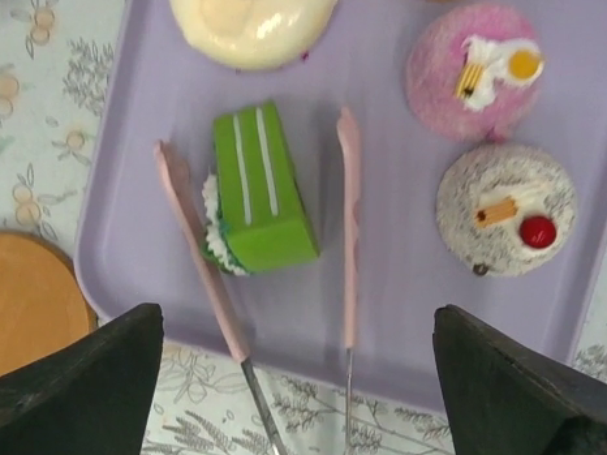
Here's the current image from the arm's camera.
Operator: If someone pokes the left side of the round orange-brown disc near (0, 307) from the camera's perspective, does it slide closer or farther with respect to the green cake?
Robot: closer
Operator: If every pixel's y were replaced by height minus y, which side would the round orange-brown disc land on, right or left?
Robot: left
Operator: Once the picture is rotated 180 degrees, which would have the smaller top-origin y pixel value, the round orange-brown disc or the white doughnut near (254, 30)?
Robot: the round orange-brown disc
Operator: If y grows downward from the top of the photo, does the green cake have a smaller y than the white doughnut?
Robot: no
